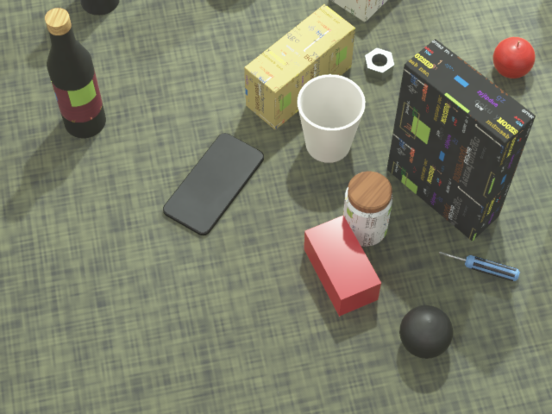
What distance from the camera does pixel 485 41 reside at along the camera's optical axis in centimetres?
163.8

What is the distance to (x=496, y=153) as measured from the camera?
128.7cm

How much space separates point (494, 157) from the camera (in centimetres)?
129.5

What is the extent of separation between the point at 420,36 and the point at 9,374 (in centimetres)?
77.2

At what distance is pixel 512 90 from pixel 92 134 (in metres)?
0.611

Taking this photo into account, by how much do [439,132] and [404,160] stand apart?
0.123 meters

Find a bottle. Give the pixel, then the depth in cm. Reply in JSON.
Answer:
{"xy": [73, 78], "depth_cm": 143.3}

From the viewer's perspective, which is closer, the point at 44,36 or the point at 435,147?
the point at 435,147

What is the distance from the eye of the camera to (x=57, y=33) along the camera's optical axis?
4.498 ft

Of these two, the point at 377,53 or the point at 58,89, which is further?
the point at 377,53

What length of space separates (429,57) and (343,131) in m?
0.179

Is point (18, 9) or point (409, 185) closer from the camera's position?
point (409, 185)

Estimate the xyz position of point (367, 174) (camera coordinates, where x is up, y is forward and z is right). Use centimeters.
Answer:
(4.1, 140.1, 11.8)

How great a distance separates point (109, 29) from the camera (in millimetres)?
1650

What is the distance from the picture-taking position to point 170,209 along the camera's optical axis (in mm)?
1487

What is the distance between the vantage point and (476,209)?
1406 millimetres

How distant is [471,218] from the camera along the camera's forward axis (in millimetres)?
1432

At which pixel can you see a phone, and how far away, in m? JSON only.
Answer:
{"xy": [213, 184], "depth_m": 1.507}

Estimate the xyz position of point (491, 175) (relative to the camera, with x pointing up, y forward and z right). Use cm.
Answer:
(3.8, 132.7, 26.1)
